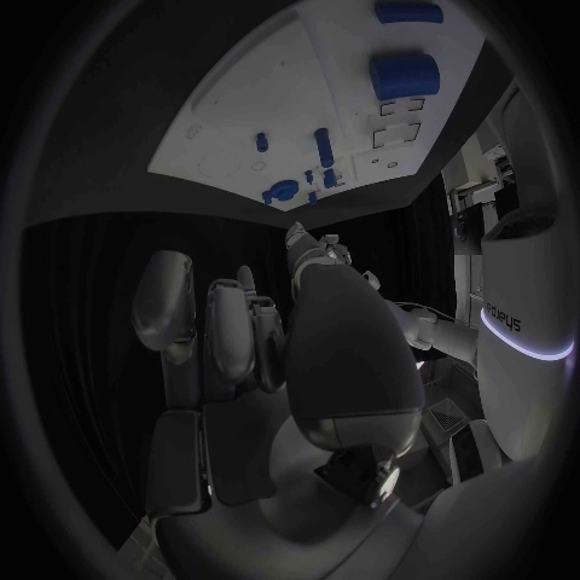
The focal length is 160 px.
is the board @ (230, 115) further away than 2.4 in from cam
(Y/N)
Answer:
Y
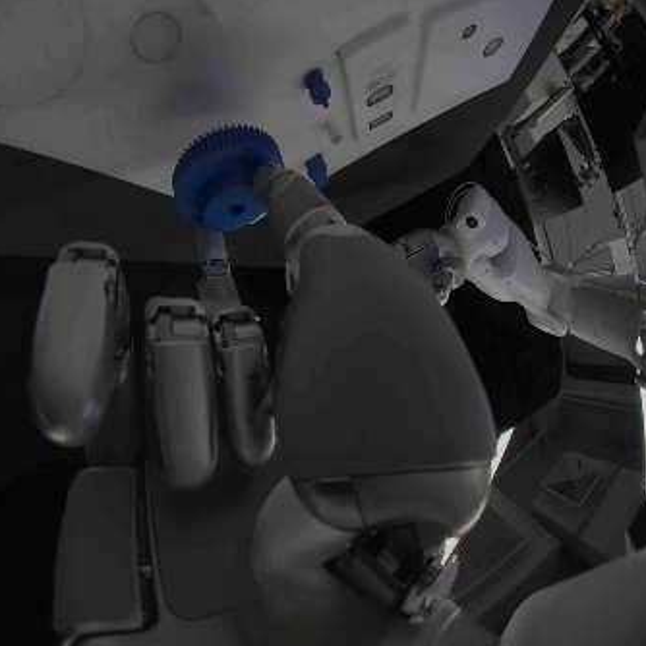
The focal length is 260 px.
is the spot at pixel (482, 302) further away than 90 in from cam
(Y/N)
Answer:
N
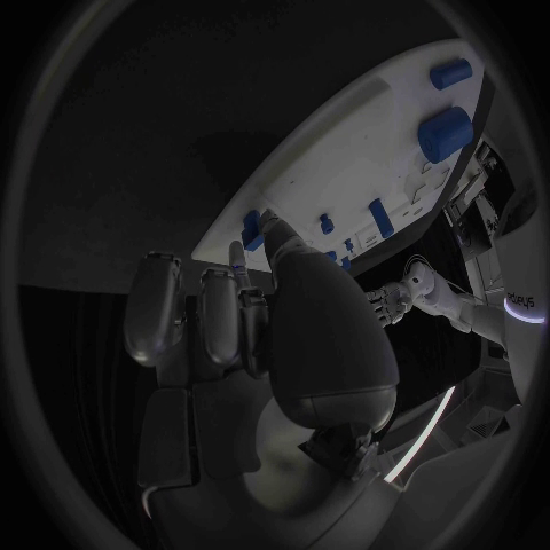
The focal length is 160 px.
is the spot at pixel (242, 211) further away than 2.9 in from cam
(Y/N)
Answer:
Y
